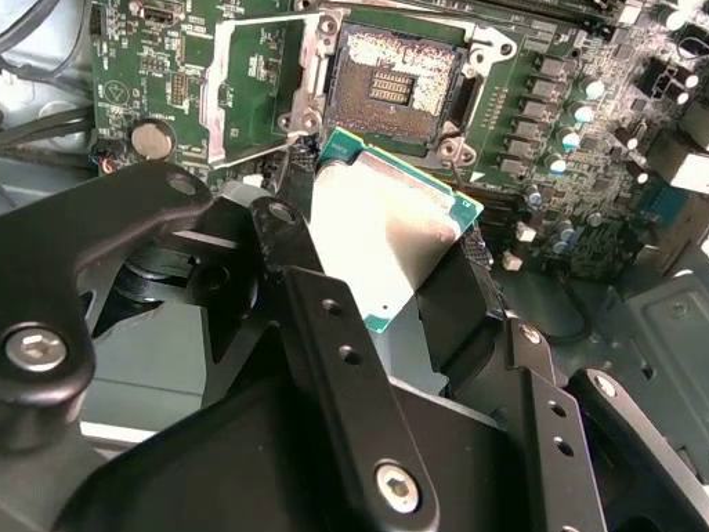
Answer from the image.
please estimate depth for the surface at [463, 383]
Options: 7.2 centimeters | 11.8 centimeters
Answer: 11.8 centimeters
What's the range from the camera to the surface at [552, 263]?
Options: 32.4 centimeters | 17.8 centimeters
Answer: 32.4 centimeters
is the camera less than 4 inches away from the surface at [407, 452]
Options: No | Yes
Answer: Yes
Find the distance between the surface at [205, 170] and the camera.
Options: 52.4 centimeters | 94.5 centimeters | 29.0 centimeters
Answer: 29.0 centimeters
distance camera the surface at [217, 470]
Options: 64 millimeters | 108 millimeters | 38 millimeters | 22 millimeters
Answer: 64 millimeters
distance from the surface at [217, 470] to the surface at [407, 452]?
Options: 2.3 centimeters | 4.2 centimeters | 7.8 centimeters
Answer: 2.3 centimeters
